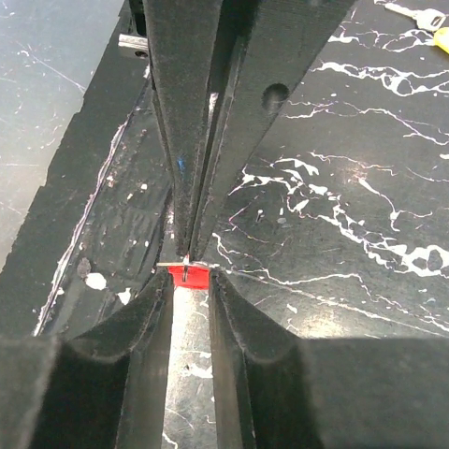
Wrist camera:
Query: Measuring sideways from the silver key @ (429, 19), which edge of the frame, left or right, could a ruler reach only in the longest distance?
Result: left
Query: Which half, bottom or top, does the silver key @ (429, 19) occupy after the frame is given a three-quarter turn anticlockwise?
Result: bottom
